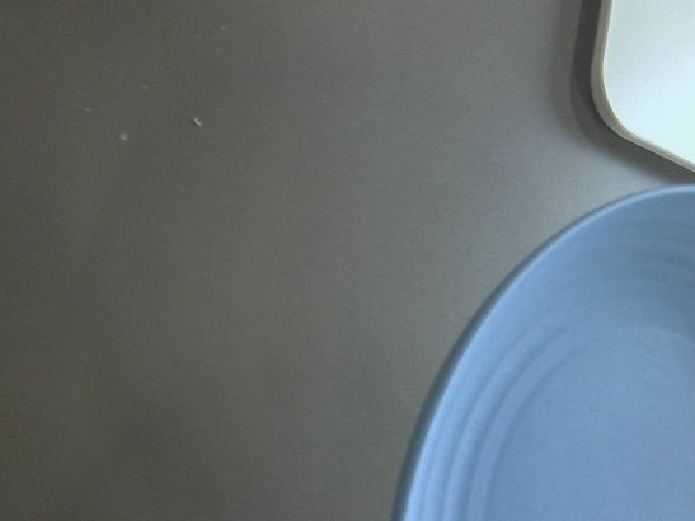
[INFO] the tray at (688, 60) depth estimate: 14.7 inches
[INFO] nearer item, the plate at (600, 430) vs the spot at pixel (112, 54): the plate at (600, 430)
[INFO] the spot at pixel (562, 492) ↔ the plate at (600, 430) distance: 0.9 inches
